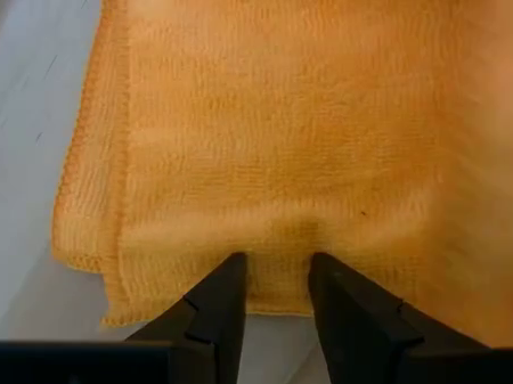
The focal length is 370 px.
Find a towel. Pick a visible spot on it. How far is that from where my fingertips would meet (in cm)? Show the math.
Where the fingertips would meet: pixel (282, 273), depth: about 11.0 cm
Towel: pixel (279, 115), depth: about 10.5 cm
Ahead = object depth - fingertip depth = 10.5 - 11.0 = -0.5 cm
Right of the fingertips: about -0.1 cm
Down from the fingertips: about -4.6 cm
Distance = sqrt(ahead^2 + right^2 + down^2) = sqrt((-0.5)^2 + (-0.1)^2 + (-4.6)^2) = 4.6 cm
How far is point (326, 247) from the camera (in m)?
0.10
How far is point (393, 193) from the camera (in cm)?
9.8
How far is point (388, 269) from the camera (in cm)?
9.6
